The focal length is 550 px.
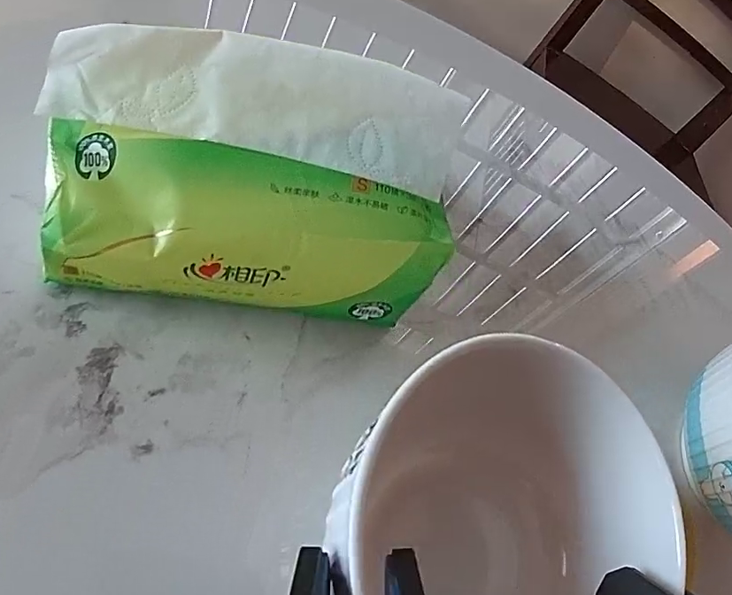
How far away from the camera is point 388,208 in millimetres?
164

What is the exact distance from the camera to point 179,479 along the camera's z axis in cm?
15.8

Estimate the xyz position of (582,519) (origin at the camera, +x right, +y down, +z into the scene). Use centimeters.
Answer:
(7.5, 7.2, 16.3)

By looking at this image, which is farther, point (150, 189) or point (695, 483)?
point (695, 483)

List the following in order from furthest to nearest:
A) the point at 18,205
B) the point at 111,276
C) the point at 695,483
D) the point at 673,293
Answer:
the point at 673,293 > the point at 695,483 > the point at 18,205 > the point at 111,276

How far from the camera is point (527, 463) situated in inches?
6.68

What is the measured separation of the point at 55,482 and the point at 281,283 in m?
0.096

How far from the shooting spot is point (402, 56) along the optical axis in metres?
0.325

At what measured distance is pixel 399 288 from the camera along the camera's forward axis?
183 mm

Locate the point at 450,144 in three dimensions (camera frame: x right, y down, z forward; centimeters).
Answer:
(2.7, -4.9, 16.7)

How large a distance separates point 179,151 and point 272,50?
0.042 m

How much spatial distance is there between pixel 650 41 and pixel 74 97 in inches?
37.63

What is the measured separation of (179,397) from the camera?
172mm

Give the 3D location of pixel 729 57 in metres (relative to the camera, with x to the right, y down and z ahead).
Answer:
(0.632, -0.471, 0.743)

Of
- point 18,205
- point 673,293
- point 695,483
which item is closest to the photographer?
point 18,205

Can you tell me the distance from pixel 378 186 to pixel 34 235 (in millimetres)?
131

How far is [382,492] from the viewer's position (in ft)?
0.487

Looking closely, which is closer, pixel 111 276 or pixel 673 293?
pixel 111 276

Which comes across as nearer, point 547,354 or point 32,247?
point 547,354

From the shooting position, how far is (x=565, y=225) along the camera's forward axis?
0.978 feet

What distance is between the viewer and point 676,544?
0.137 m

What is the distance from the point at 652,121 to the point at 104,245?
982 mm

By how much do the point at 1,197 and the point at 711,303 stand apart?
0.424 metres
